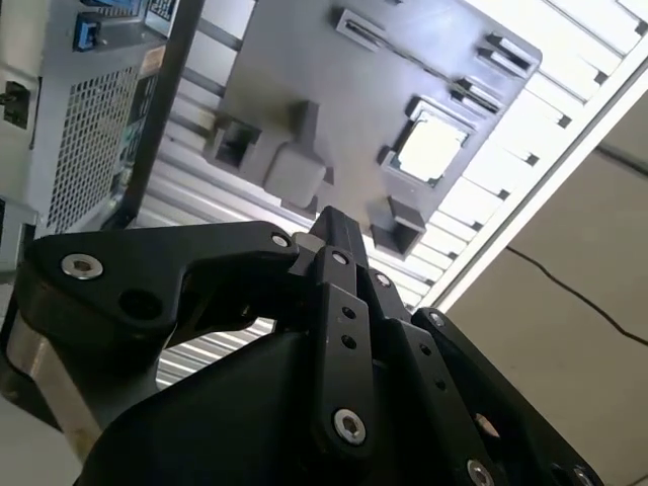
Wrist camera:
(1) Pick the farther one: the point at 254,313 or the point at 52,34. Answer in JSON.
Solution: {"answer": "point at 52,34"}
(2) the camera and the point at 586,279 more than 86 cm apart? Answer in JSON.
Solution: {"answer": true}
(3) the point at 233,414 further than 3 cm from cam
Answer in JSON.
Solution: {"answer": true}
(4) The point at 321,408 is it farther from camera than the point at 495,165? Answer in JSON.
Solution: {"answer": false}
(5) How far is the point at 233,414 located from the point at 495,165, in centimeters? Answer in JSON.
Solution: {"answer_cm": 36.6}
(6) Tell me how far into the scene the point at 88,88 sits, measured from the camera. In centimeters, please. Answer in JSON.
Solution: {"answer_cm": 21.3}
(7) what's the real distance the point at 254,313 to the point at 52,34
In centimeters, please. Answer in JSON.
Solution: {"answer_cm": 14.9}
